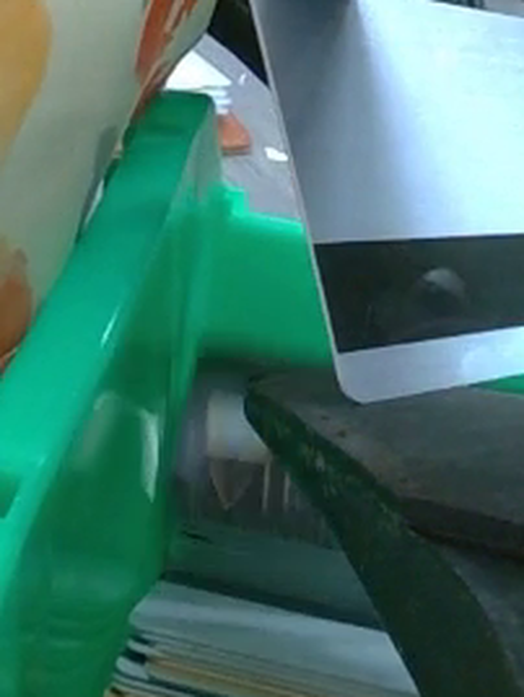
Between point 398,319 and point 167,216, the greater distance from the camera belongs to point 167,216.
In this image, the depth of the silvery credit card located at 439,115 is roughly 148 millimetres.
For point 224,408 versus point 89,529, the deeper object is point 224,408.
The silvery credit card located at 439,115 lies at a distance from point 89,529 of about 69 millimetres.
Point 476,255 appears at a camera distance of 145 millimetres.
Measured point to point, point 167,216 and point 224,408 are 62 millimetres apart.
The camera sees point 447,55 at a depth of 150 millimetres.
